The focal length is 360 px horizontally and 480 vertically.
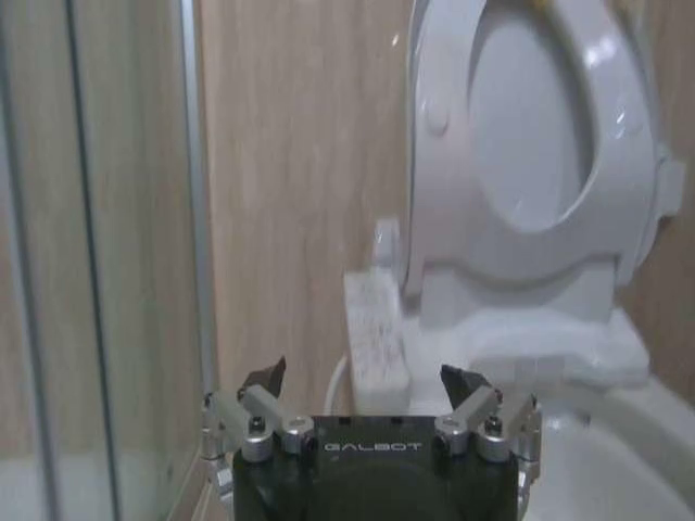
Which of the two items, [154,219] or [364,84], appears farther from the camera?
[364,84]

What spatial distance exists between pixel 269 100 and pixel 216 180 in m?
0.190

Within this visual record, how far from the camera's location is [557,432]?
0.578m

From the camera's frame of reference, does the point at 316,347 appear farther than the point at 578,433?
Yes

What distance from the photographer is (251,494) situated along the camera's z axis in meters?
0.114

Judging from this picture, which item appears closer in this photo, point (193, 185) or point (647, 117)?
point (647, 117)

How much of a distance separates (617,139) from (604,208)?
0.079 m

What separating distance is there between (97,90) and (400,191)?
1.999 ft

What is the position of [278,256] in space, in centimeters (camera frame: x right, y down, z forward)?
(-16.8, -1.8, 85.8)

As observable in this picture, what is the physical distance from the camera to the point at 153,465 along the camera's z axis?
0.699 m

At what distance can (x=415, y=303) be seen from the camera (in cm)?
57.4

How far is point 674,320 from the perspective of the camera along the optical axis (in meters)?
0.794

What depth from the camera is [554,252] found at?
1.823 ft

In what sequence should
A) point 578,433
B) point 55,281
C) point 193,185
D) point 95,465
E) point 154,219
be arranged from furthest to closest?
point 193,185 > point 154,219 > point 578,433 > point 95,465 > point 55,281

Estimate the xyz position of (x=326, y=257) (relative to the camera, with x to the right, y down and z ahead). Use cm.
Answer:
(-5.3, -1.6, 86.4)

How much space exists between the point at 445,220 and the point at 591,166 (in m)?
0.256

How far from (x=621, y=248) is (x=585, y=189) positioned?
0.098m

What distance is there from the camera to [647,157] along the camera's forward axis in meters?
0.522

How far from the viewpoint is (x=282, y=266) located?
859 millimetres

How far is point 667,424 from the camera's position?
0.466 metres

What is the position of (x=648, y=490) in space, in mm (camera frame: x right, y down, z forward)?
(409, 227, 475)

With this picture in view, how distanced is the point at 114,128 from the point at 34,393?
0.298 m

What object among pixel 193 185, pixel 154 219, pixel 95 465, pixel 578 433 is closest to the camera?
pixel 95 465
